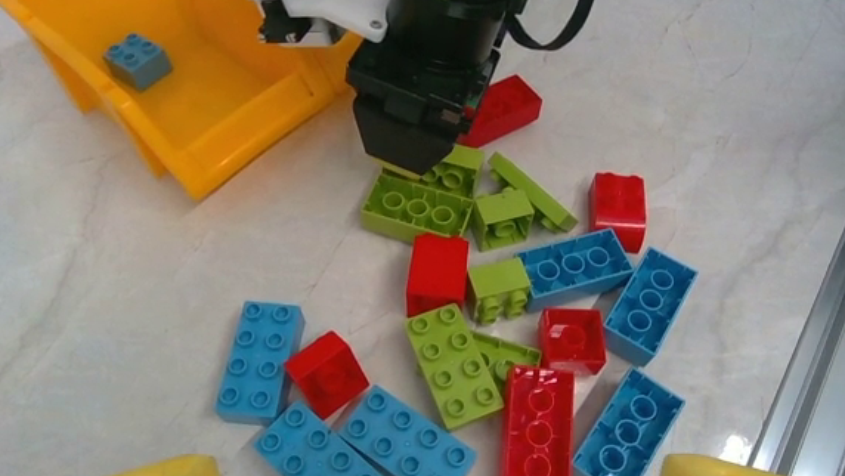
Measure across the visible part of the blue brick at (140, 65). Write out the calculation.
Actual span ≈ 3.7 cm
Edges: (124, 41), (153, 84)
Span in the image = √((153 - 124)² + (84 - 41)²) = 52 px
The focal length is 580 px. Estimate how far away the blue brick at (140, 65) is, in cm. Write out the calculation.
Depth = focal length · actual span / span in the image = 580 · 3.7 / 52 = 41.3 cm
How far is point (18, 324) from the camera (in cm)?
33.3
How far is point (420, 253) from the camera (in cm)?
32.8
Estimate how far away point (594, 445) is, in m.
0.293
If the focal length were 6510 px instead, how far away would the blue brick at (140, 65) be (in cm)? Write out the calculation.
Depth = focal length · actual span / span in the image = 6510 · 3.7 / 52 = 463.2 cm
